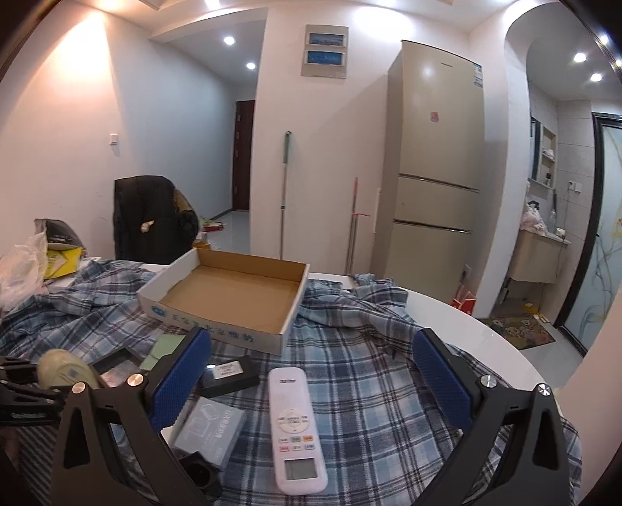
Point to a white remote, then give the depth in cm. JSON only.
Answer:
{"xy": [297, 428], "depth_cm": 17.3}

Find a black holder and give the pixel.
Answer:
(200, 467)

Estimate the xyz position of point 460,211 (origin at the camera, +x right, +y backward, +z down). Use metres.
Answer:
(0.849, -1.141, -0.276)

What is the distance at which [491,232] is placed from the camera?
1263mm

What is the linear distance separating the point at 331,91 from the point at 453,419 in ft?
5.976

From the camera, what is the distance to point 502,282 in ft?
4.448

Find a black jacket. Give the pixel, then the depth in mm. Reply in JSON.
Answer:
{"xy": [150, 218], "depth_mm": 1276}

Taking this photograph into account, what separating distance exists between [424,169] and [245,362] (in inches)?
48.40

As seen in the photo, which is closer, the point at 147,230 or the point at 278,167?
the point at 147,230

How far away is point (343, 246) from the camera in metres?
1.785

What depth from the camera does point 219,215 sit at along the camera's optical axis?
3942 millimetres

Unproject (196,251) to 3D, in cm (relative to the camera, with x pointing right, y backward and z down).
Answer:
(-23.2, -44.9, -1.8)

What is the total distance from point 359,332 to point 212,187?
379.4 cm

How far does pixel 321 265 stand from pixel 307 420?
1.676 m

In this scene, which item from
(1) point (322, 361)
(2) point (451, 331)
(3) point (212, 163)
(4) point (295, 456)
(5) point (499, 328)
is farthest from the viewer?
(3) point (212, 163)

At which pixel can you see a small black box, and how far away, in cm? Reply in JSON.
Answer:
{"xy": [229, 376], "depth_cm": 22.2}

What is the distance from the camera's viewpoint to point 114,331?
0.851 ft

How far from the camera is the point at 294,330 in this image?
0.332 metres

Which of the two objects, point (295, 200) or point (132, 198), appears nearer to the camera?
point (132, 198)

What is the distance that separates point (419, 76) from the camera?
0.887 meters

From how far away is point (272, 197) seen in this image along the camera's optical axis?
66.96 inches
